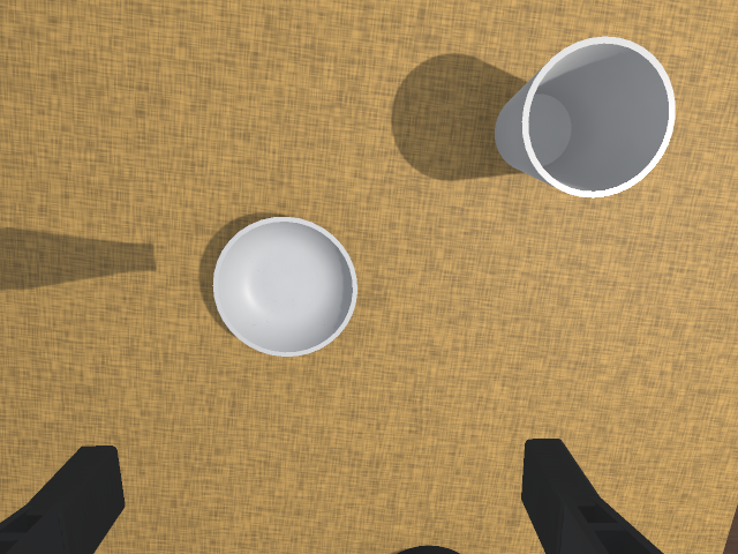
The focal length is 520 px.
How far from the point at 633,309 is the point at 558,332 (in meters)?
0.054

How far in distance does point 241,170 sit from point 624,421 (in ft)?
1.057

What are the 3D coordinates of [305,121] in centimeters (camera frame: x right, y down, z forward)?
(-4.0, -9.8, 32.6)

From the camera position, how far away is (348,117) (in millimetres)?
326

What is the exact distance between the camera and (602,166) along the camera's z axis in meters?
0.280

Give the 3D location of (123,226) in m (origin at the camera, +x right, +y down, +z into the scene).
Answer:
(-0.160, -0.033, 0.337)

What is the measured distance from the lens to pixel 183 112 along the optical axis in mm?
323

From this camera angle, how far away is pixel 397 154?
0.332 meters

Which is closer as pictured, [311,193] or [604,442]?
[311,193]

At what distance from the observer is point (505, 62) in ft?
1.055

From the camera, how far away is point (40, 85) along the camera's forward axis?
317 mm

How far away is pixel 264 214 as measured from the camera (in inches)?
13.29

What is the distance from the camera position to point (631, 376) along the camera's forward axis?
0.369 m

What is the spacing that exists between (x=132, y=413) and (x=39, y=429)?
6.7 centimetres

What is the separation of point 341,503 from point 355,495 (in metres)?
0.012

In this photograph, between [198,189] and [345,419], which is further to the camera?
[345,419]
